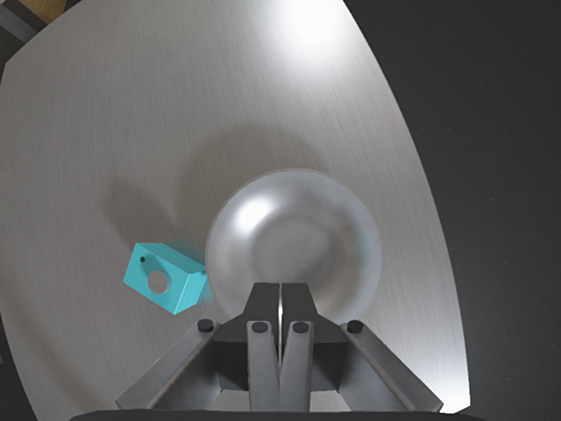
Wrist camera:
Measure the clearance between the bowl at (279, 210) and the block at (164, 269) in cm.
1.0 centimetres.
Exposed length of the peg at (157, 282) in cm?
0.9 centimetres.
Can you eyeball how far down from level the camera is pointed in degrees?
81°.
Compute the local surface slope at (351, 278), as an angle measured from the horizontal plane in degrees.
38°.
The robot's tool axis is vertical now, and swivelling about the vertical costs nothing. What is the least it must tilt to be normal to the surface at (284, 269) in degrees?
0°.
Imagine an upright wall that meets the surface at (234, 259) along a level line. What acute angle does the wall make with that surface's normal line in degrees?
39°.
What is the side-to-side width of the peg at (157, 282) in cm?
2.2 centimetres.
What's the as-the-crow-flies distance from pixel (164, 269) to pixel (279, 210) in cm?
13.1 centimetres.
